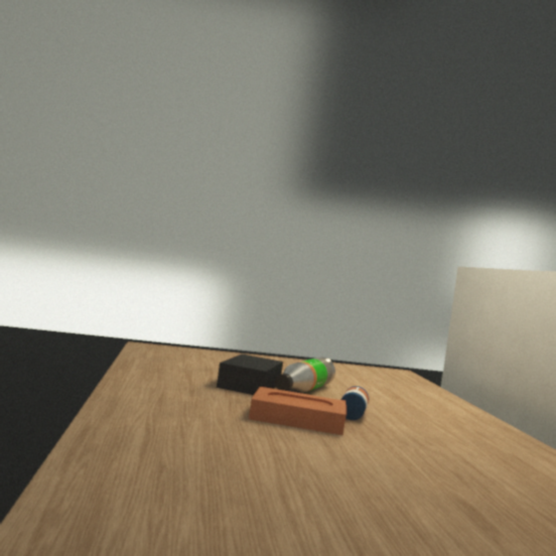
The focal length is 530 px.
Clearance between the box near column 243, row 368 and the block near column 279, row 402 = 0.06 metres
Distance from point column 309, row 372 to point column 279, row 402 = 0.19 metres
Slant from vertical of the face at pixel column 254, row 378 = 0°
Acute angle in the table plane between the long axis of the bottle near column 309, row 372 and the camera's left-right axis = 62°
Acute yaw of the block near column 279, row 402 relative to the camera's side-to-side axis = 7°
